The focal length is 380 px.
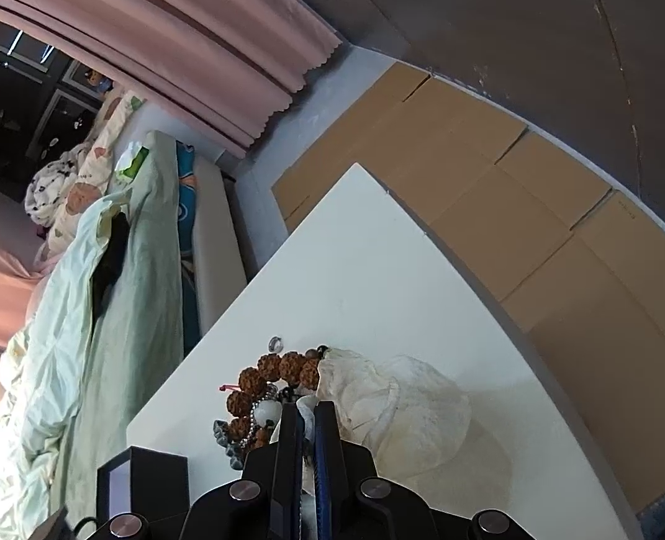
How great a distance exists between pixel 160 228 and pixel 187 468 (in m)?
0.724

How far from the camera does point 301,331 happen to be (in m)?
0.272

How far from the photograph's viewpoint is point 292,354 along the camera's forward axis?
8.89 inches

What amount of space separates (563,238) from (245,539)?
27.01 inches

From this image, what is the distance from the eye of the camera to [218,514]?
0.061m

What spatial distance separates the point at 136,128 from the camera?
1.455 meters

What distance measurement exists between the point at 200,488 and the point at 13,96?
2862 mm

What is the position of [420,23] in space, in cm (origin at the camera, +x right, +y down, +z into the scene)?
(21.9, -59.8, 76.5)

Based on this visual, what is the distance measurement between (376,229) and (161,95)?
4.731ft

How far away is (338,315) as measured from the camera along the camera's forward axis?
0.833 ft

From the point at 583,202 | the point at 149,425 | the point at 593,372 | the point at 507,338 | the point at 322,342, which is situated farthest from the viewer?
the point at 583,202

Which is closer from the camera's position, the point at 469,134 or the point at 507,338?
the point at 507,338

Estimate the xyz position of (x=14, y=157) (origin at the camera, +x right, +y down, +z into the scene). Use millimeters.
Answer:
(-1878, -763, 1649)

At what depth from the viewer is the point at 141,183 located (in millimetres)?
1068

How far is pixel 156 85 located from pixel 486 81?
1206mm

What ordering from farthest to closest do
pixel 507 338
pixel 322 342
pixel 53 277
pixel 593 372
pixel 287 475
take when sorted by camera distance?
pixel 53 277 → pixel 593 372 → pixel 322 342 → pixel 507 338 → pixel 287 475

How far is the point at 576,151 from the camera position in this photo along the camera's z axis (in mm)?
626

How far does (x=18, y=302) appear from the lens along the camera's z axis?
1666 millimetres

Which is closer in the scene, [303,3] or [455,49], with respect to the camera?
[455,49]

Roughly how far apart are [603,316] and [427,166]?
54.9cm

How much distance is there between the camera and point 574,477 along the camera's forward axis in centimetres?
11.5

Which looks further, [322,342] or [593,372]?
[593,372]

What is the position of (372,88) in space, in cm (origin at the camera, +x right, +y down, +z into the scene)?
(14.9, -64.0, 123.4)
